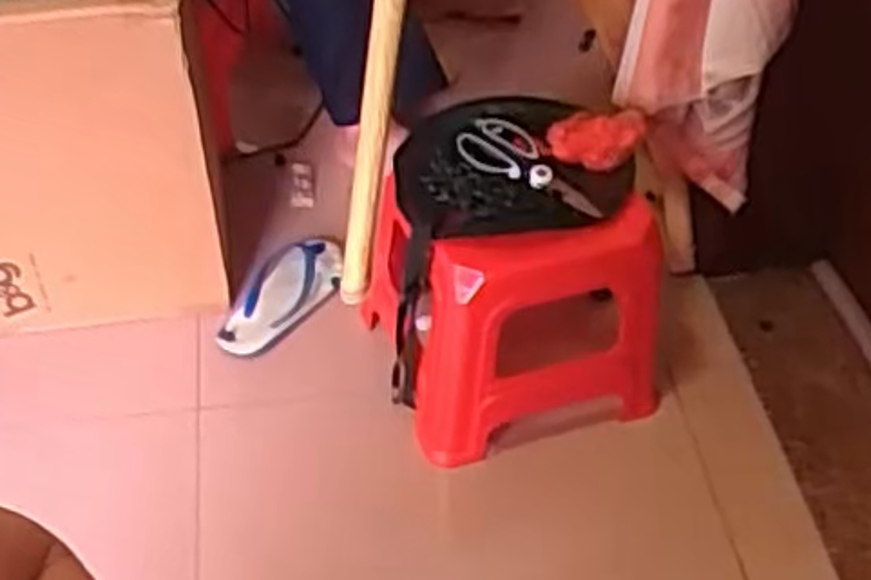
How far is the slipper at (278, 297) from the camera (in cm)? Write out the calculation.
Edges: (219, 346), (340, 244)
Real span parallel to the image plane ~ 21.8 cm
Span in the image = sqrt((340 - 219)**2 + (346 - 244)**2) = 158 px
Focal length ~ 1120 px
Distance from the camera = focal length * real span / span in the image = 1120 * 21.8 / 158 = 154.5 cm
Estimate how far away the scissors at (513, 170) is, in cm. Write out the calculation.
Edges: (458, 154), (602, 213)
Real span parallel to the image plane ~ 17.5 cm
Span in the image = sqrt((602 - 458)**2 + (213 - 154)**2) = 156 px
Distance from the camera = focal length * real span / span in the image = 1120 * 17.5 / 156 = 125.6 cm
